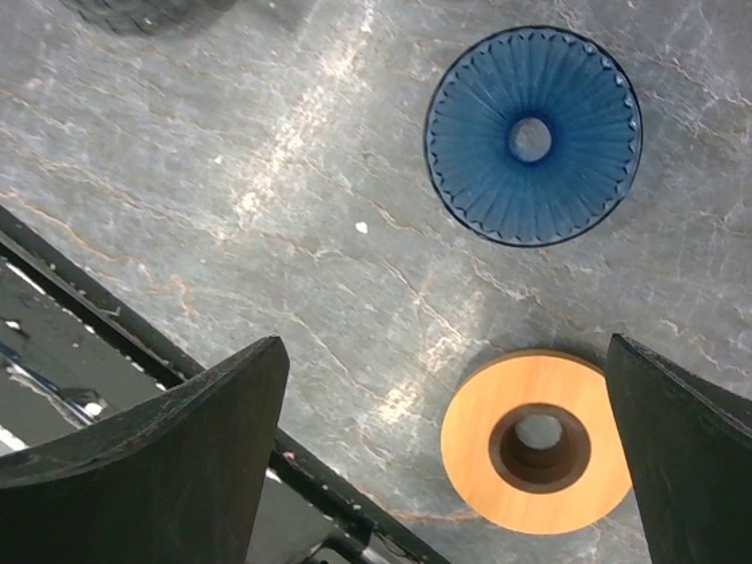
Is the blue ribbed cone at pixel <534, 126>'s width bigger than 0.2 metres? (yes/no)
No
